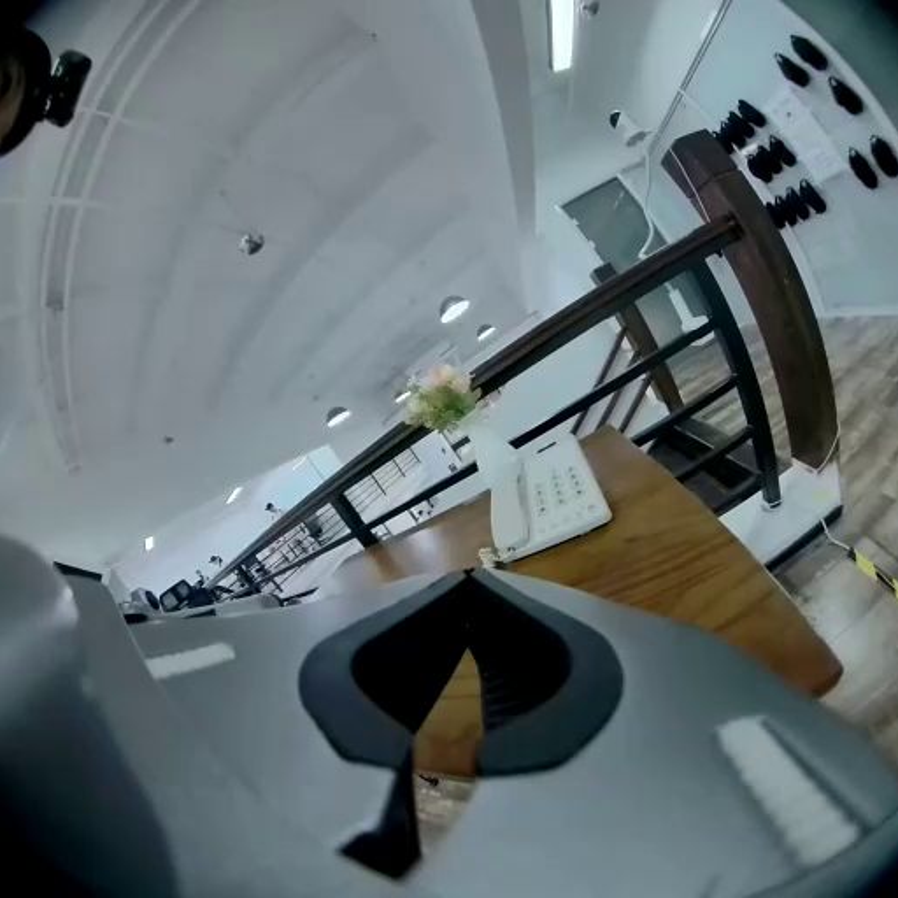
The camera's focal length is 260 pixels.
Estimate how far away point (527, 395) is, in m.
2.332
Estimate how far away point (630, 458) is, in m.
0.500
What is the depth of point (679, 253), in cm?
58.3
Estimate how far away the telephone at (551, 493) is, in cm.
47.0
